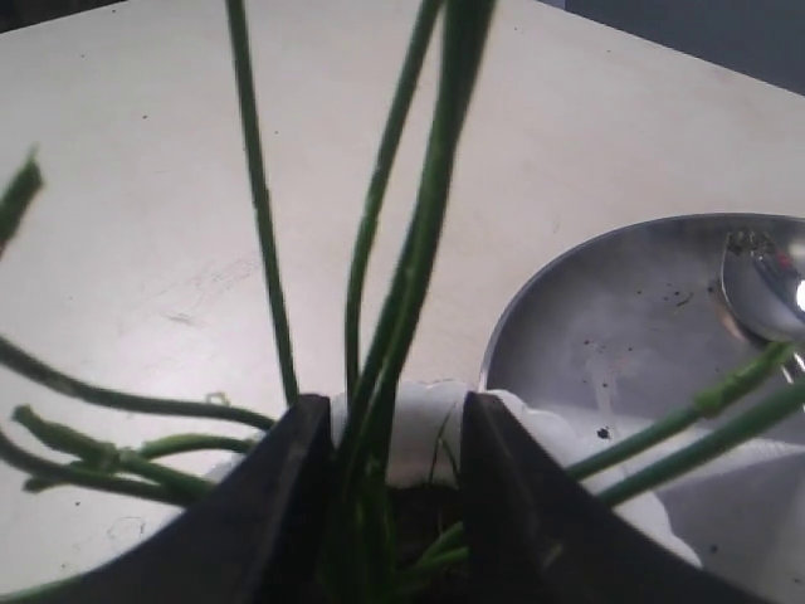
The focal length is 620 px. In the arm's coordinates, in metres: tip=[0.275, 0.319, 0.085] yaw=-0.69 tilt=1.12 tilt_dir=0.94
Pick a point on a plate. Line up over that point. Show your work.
Plate: at (608, 342)
Spot straight below the gripper: (417, 542)
Offset right in the picture ≈ 0.078 m
Offset up in the picture ≈ 0.099 m
Picture right, in the arm's axes = (cos(yaw), sin(yaw)) = (cos(-0.69), sin(-0.69)) = (0.771, -0.637)
Picture up, in the arm's axes = (-sin(yaw), cos(yaw)) = (0.637, 0.771)
Move = offset right · picture right + offset up · picture up = 0.078 · (0.771, -0.637) + 0.099 · (0.637, 0.771) = (0.123, 0.027) m
New position = tip + move = (0.275, 0.319) + (0.123, 0.027) = (0.398, 0.346) m
Length of the move = √(0.123² + 0.027²) = 0.126 m
Lined up before the move (within 0.02 m)? 0.126 ≥ 0.02, so no
